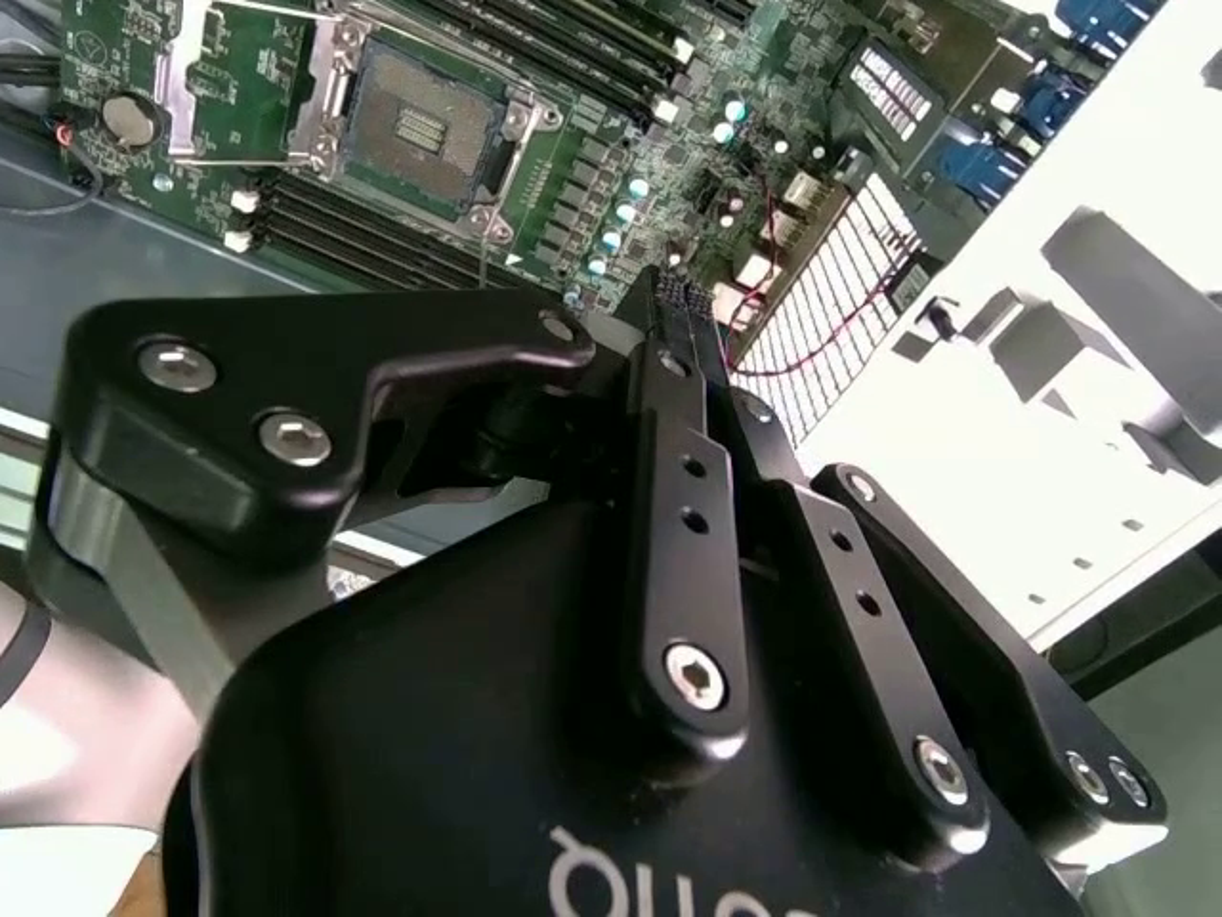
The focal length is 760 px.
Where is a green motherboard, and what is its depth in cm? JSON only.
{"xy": [558, 144], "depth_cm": 31.8}
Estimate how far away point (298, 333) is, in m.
0.088
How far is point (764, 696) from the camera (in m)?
0.083
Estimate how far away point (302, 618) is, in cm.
7.3
